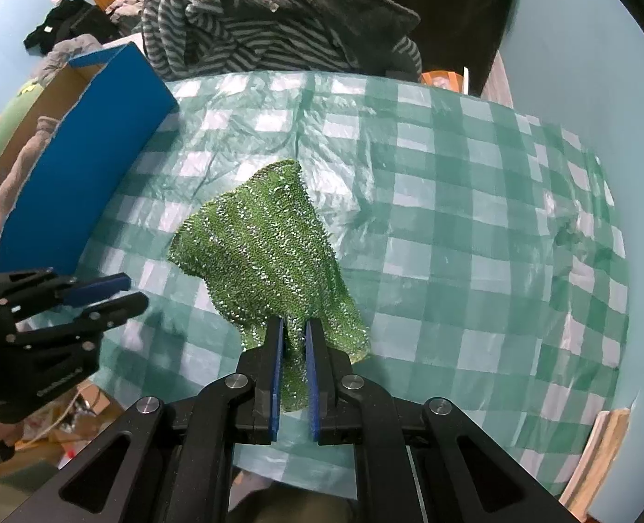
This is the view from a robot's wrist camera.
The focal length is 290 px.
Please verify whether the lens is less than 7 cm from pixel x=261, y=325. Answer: No
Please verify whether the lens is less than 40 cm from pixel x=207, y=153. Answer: Yes
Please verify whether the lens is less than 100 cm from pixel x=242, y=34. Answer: Yes
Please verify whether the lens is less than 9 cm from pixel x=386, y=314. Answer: No
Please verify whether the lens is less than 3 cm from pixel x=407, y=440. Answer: No
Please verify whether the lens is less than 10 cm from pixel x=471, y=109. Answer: No
